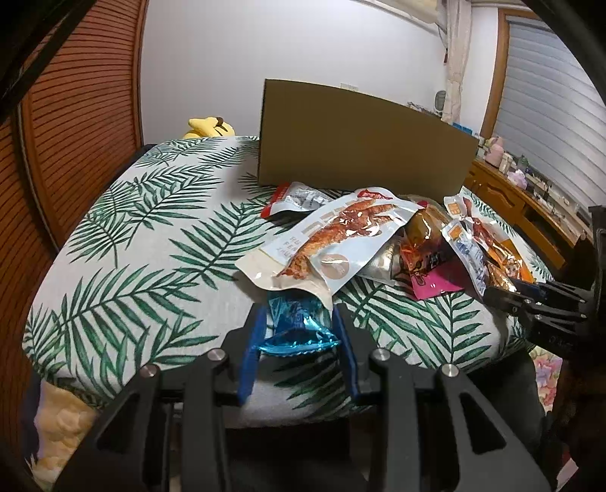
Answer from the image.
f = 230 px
Question: Would the spot at pixel (x=346, y=81) be more than 240 cm from the camera in this shot? Answer yes or no.
Answer: no

Question: Between the spot at pixel (x=237, y=72) and the spot at pixel (x=193, y=112), how far is it in cm?
Answer: 50.5 cm

Question: Can you tell how far the spot at pixel (x=377, y=352) is from the camera in cm?
Answer: 7.7 cm

Question: please estimate depth for the spot at pixel (x=193, y=112)
Answer in cm.
Answer: 158.2 cm

Question: need distance the spot at pixel (x=289, y=133) to the spot at pixel (x=330, y=301)
Answer in cm.
Answer: 17.9 cm

Question: Find the distance between the spot at pixel (x=289, y=133) and the camera. Answer in cm.
Answer: 22.0 cm

Question: Compute the norm of the vector from the spot at pixel (x=346, y=81) to the spot at pixel (x=377, y=352). Answer in cm.
Answer: 224.5 cm

Question: Report the depth value at the spot at pixel (x=194, y=379). Answer in cm.
Answer: 6.1 cm

